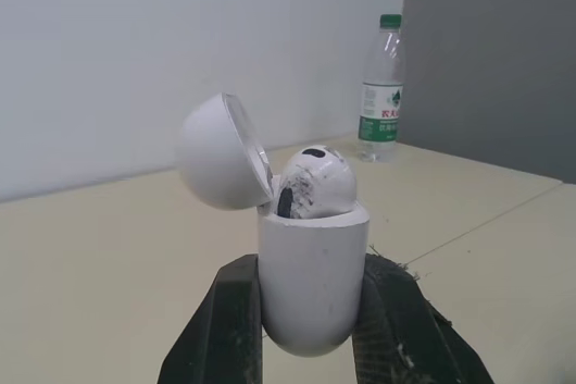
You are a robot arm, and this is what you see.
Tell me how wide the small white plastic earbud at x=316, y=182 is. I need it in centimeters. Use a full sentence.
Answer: The true width of the small white plastic earbud at x=316, y=182 is 1.4cm.
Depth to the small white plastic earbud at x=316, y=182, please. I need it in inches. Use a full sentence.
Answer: The small white plastic earbud at x=316, y=182 lies at roughly 3.0in from the camera.
